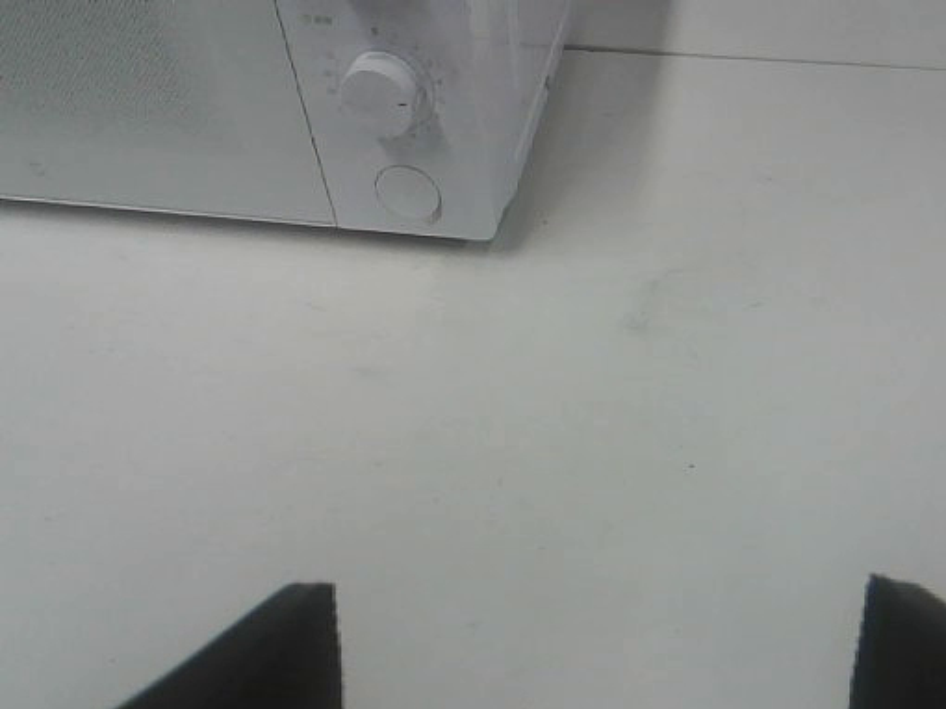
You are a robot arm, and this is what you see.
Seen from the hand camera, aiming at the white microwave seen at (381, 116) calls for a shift up.
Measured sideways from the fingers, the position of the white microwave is 96 mm left.
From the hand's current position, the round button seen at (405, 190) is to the left.
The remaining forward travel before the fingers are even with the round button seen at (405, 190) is 415 mm.
